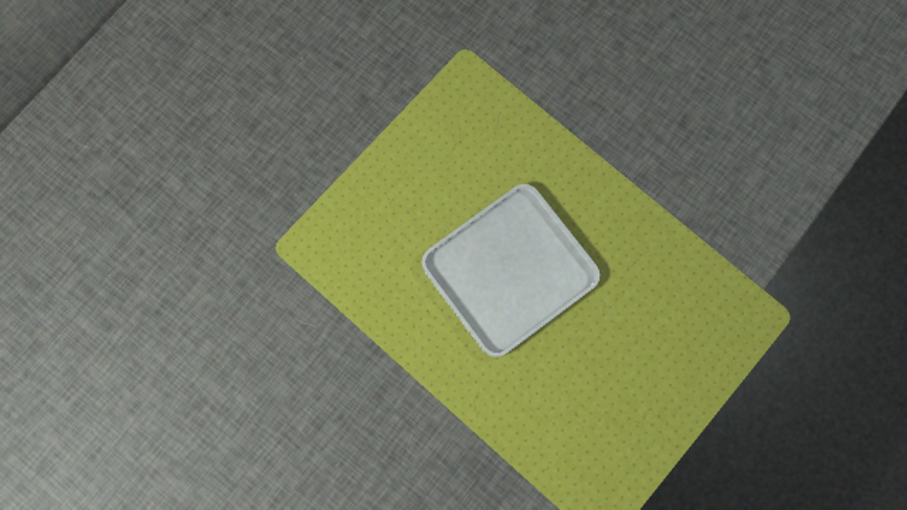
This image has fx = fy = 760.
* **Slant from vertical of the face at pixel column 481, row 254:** 90 degrees
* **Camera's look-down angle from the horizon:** 79 degrees
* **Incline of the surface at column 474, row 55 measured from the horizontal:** 3 degrees
